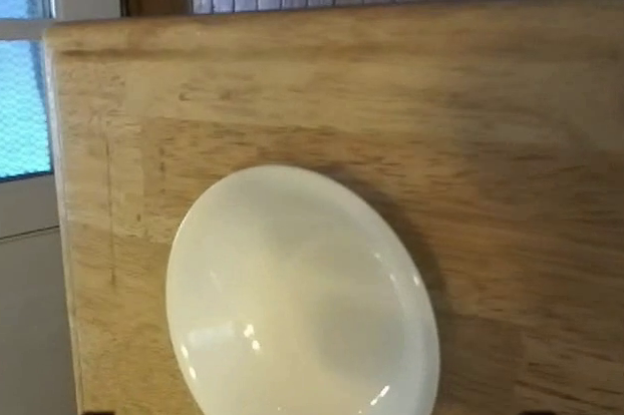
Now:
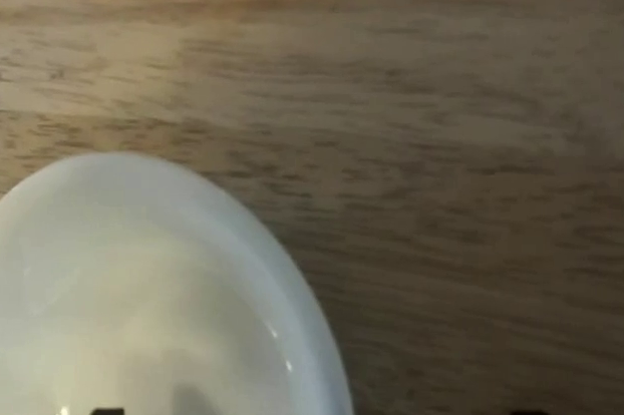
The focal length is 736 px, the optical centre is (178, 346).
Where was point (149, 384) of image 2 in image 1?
[306, 305]
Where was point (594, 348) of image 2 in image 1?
[589, 267]
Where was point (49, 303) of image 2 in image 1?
[235, 256]
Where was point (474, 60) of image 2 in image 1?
[506, 88]
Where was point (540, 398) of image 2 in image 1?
[558, 300]
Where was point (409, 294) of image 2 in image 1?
[474, 238]
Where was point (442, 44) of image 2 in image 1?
[485, 77]
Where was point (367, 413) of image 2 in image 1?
[452, 315]
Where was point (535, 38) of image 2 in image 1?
[543, 74]
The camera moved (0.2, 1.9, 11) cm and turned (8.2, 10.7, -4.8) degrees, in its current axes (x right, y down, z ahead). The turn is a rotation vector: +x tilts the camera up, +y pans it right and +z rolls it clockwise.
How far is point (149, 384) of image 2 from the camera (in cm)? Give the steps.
Match in image 1: (306, 305)
Lens distortion: small
Corrected for the turn = (306, 305) rotated by (-8.2, -10.7, 4.8) degrees = (166, 416)
Disparity in y = 416 - 384 = 32 px
Pixels from centre = 416 - 346 = 70 px
Depth = (focal length × move down - pixels from centre × move ahead) / disparity = (736 × 1.9 - 70 × 11) / 32 = (1398.4 - 770) / 32 = 628.4 / 32 = 19.6 cm
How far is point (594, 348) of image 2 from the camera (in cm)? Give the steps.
Match in image 1: (589, 267)
Lens distortion: small
Corrected for the turn = (589, 267) rotated by (-8.2, -10.7, 4.8) degrees = (424, 401)
Disparity in x = 424 - 594 = -170 px
Pixels from centre = 424 - 178 = 246 px
Depth = (focal length × move right - pixels from centre × move ahead) / disparity = (736 × 0.2 - 246 × 11) / (-170) = (147.2 - 2706) / (-170) = -2558.8 / (-170) = 15.1 cm
